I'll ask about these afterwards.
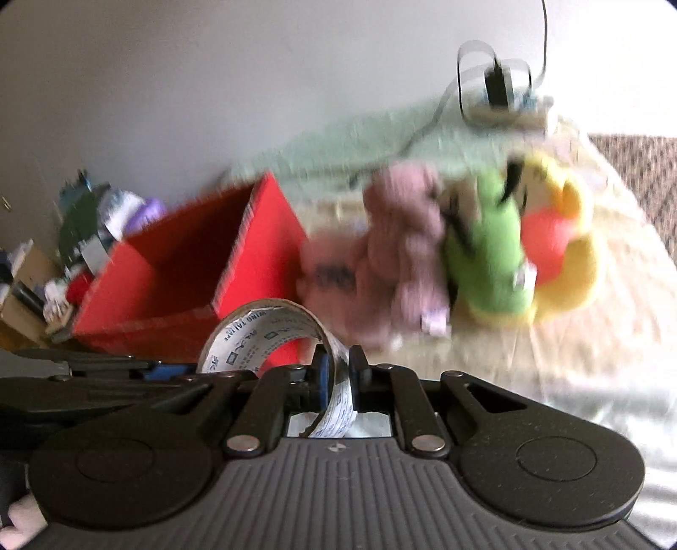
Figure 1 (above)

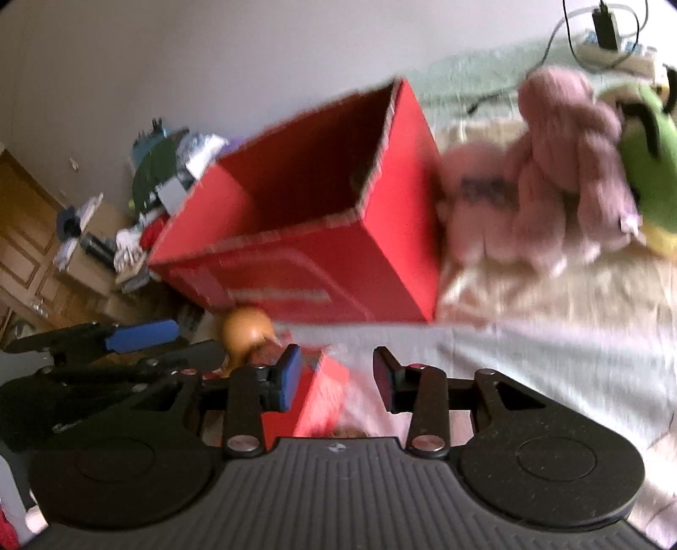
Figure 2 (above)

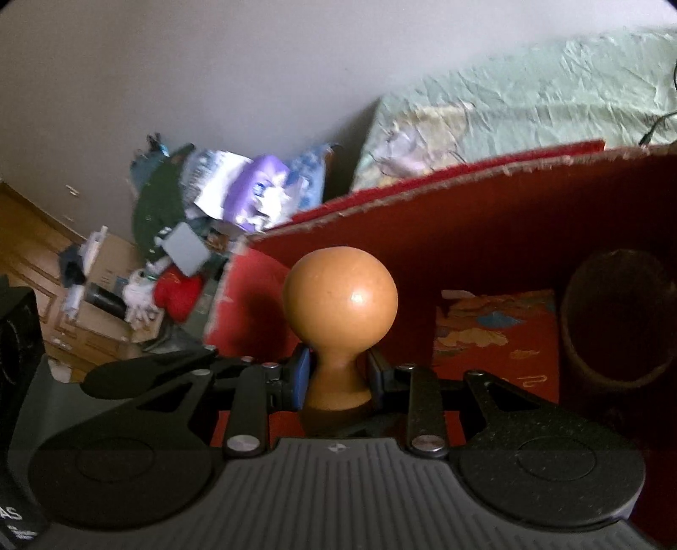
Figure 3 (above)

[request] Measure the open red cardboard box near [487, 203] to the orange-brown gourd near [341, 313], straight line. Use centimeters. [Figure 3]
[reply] I get 9 cm.
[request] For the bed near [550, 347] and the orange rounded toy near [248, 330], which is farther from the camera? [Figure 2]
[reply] That's the orange rounded toy.
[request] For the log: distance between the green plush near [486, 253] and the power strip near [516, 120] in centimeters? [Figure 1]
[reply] Approximately 41 cm.
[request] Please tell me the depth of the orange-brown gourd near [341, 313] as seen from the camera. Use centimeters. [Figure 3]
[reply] It's about 12 cm away.
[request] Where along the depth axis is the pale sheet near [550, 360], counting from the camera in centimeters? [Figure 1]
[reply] Roughly 22 cm.
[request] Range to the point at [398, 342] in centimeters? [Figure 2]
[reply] I'd say 26 cm.
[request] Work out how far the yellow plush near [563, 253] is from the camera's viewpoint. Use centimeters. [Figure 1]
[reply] Roughly 20 cm from the viewpoint.
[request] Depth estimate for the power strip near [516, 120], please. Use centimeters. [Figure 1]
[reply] The power strip near [516, 120] sits about 43 cm away.
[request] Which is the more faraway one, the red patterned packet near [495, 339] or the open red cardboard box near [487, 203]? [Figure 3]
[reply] The red patterned packet is deeper.
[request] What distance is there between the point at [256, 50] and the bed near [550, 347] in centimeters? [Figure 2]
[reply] It's about 84 cm.
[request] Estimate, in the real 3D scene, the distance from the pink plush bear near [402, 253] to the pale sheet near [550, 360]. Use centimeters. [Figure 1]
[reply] About 17 cm, straight-line.
